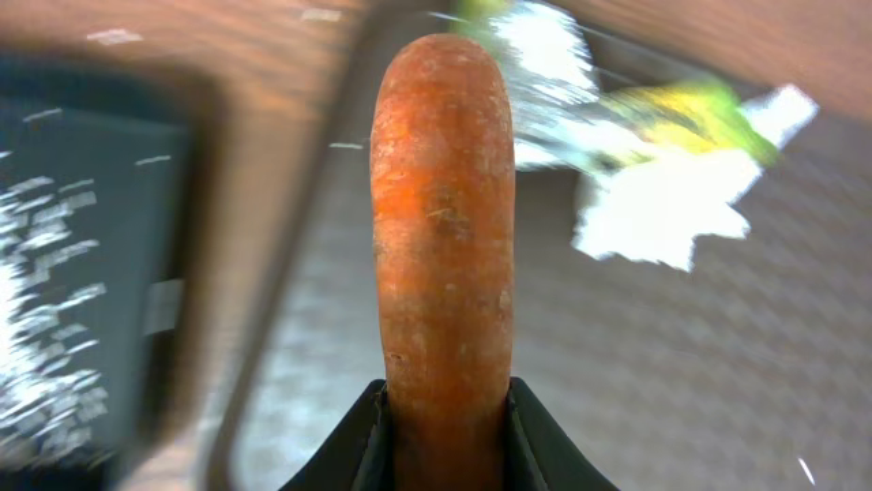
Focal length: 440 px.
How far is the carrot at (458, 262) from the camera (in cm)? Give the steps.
Physical span ≈ 2.6 cm
Edges: (375, 262), (512, 262)
Span in the image = 512 − 375 = 137 px
Distance from the camera = focal length × physical span ÷ span in the image = 440 × 2.6 ÷ 137 = 8.4 cm
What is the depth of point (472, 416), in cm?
7.7
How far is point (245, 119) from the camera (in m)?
0.222
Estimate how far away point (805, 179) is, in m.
0.247
